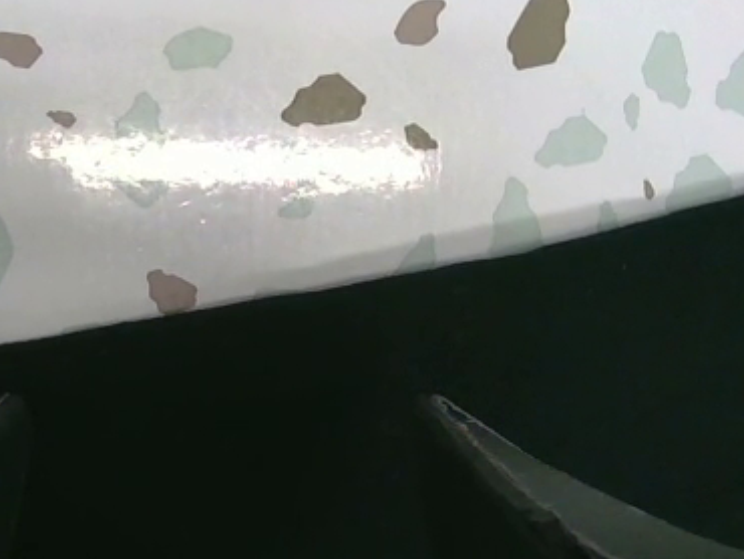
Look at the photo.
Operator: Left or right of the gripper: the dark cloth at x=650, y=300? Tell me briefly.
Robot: Right.
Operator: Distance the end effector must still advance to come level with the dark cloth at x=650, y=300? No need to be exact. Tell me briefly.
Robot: Roughly 5 centimeters ahead of the tips.
